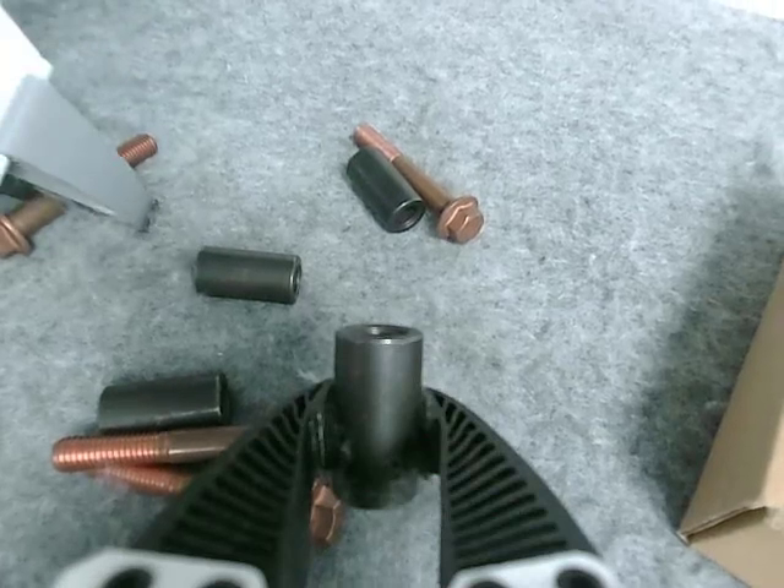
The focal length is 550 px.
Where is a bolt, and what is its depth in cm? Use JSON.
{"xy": [461, 221], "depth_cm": 20.8}
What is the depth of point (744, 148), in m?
0.27
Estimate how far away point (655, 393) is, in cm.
18.8
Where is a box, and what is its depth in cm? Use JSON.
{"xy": [733, 521], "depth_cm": 14.1}
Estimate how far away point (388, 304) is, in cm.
19.8
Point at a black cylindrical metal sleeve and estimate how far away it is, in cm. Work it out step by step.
Pixel: (262, 276)
Edges: (245, 298), (249, 252)
Size in pixels = sqrt((249 - 245)^2 + (298 - 252)^2) = 46 px
Actual size ≈ 1.6 cm
Distance = focal length * actual size / size in pixels = 550 * 1.6 / 46 = 19.1 cm
